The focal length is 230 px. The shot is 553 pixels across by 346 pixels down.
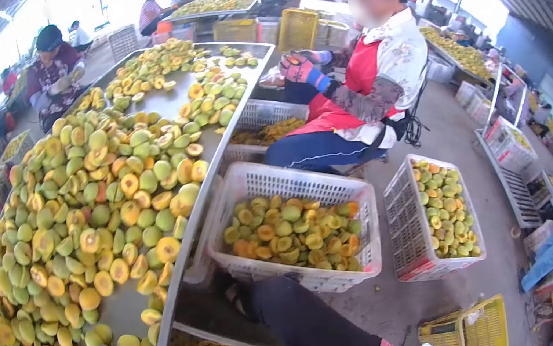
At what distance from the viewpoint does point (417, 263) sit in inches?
27.15

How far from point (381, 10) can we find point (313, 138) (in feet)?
1.766

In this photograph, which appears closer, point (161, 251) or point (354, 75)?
point (161, 251)

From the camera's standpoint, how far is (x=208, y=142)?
0.714m

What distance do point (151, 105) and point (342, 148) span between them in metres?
0.877

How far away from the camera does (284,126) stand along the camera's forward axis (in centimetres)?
114.9

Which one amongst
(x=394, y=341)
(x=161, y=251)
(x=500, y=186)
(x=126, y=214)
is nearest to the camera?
(x=161, y=251)

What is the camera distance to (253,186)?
2.942 ft

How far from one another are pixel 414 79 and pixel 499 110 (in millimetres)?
2695

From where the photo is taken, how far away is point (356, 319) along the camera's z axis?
2.375 feet

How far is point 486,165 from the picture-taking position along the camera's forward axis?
128.6 centimetres

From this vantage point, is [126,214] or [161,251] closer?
[161,251]

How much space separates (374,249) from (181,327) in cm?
61.1

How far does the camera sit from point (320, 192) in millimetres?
856

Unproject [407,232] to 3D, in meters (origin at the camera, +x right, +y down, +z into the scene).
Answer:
(0.551, 0.242, 0.811)

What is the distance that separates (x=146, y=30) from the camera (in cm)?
226.5

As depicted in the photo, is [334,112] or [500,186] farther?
[500,186]

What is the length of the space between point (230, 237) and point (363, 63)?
0.764 metres

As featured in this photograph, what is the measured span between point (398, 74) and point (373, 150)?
33.5 cm

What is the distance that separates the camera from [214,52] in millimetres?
1327

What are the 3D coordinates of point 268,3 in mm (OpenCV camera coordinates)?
(-157, -2403, 2535)

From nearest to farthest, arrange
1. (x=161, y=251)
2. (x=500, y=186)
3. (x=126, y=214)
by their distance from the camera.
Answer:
(x=161, y=251) → (x=126, y=214) → (x=500, y=186)

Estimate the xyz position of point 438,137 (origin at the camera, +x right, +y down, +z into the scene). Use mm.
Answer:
(1632, -398, 1850)
